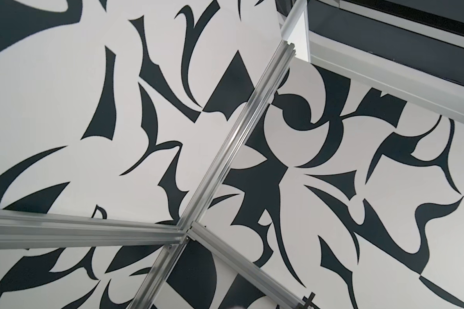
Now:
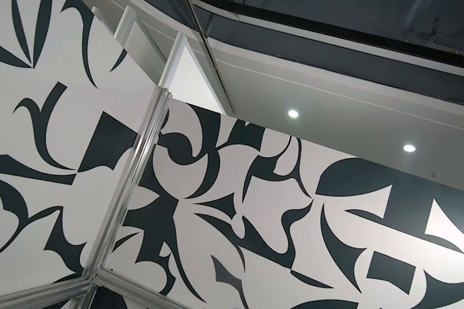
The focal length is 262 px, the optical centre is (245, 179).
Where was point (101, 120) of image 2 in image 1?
[233, 59]
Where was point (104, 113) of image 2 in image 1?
[237, 53]
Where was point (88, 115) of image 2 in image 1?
[225, 50]
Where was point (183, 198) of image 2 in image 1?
[294, 166]
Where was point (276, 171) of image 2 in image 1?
[415, 154]
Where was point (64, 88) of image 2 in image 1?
[217, 8]
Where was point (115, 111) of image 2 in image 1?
[246, 55]
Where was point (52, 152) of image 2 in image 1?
[190, 79]
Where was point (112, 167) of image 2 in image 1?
[227, 118]
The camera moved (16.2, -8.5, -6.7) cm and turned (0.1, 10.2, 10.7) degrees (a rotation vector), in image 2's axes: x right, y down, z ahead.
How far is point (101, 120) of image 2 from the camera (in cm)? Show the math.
Match in image 1: (233, 59)
Lens distortion: small, but non-square pixels can throw off triangulation
Depth ≈ 57.6 cm
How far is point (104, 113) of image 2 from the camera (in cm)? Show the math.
Match in image 1: (237, 53)
Lens distortion: small, but non-square pixels can throw off triangulation
Depth ≈ 57.8 cm
